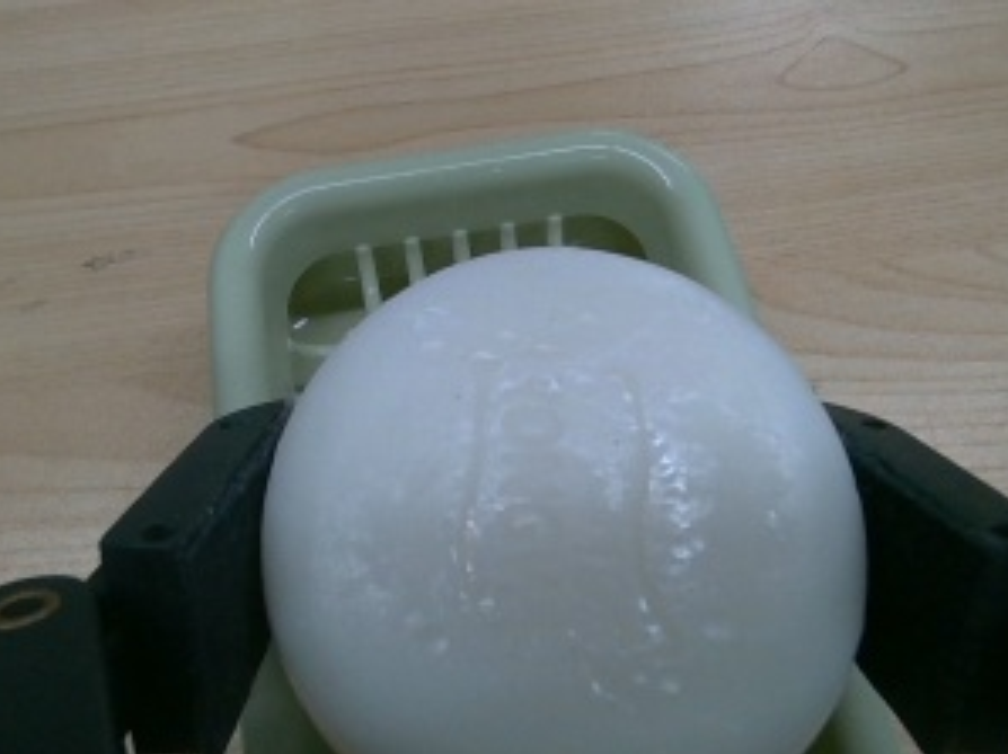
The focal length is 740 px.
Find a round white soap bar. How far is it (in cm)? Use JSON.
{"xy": [566, 579], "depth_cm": 6.6}
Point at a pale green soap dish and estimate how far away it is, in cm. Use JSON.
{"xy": [350, 228], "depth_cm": 12.7}
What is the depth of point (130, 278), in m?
0.151
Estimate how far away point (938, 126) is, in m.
0.166
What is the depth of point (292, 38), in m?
0.172
